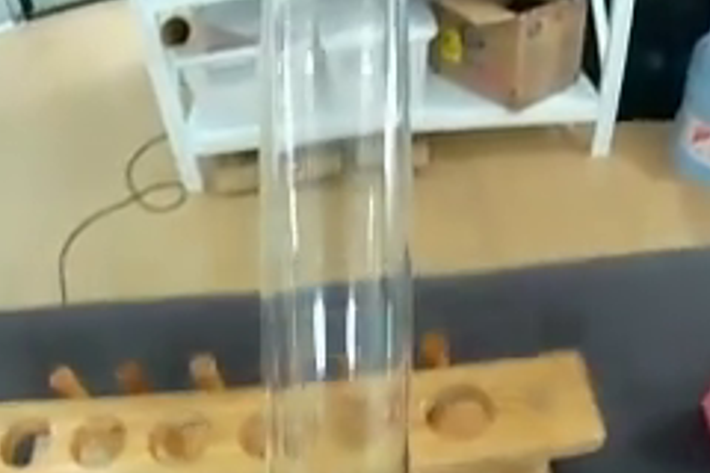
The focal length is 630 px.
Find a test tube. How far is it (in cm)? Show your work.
Position in the image: (332, 149)
Edges: (267, 406), (406, 406)
Apparent size = 406 - 267 = 139 px
Real size ≈ 2.2 cm
Depth = focal length · real size / apparent size = 630 · 2.2 / 139 = 10.0 cm
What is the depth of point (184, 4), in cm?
125.2
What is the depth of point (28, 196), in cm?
177.6
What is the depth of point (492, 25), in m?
1.296
